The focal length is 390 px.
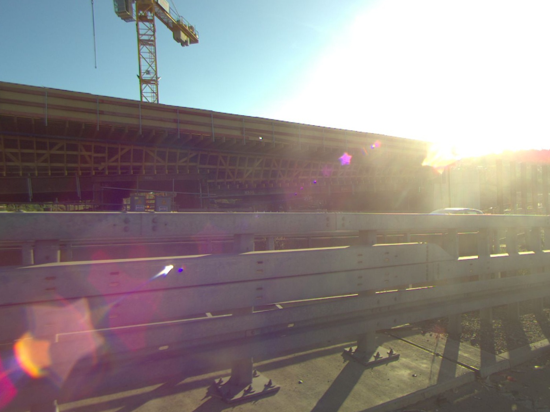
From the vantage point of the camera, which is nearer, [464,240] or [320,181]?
[464,240]

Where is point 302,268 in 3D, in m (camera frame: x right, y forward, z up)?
(0.22, 3.05, -0.47)

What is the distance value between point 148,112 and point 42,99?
4313mm

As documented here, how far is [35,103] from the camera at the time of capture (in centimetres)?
1580

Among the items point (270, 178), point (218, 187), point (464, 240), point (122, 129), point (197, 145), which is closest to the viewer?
point (464, 240)

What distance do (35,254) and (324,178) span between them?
28528 mm

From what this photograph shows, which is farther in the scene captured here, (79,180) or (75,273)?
(79,180)

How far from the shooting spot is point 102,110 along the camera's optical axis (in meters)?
17.1

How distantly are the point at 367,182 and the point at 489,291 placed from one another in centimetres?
2501

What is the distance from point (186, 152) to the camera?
74.6 ft

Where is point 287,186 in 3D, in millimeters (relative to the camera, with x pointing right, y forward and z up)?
(816, 25618, 1233)

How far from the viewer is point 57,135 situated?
57.5 feet

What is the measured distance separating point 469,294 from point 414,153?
25.3m

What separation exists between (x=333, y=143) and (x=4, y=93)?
55.4 feet

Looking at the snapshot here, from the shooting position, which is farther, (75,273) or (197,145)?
(197,145)

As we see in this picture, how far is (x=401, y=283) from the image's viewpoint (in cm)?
364

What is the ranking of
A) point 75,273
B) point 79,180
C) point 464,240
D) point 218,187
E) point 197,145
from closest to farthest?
1. point 75,273
2. point 464,240
3. point 79,180
4. point 197,145
5. point 218,187

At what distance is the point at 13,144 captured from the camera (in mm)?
18934

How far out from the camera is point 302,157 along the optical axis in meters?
25.3

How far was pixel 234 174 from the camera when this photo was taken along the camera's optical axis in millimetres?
23374

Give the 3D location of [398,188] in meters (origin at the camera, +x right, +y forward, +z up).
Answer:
(10.38, 32.82, 1.45)

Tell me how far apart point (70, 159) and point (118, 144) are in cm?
355

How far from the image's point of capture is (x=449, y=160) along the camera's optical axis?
30.3 m
